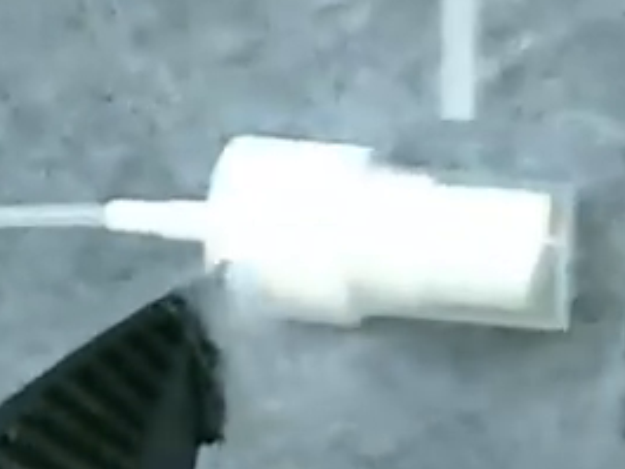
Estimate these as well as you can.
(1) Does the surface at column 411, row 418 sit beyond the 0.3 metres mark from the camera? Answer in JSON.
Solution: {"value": false}
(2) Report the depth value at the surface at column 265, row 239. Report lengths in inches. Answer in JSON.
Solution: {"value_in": 5.3}
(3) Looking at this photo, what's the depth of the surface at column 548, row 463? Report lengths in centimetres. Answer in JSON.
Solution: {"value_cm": 15.3}
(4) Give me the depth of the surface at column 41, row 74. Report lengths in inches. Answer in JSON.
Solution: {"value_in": 5.8}
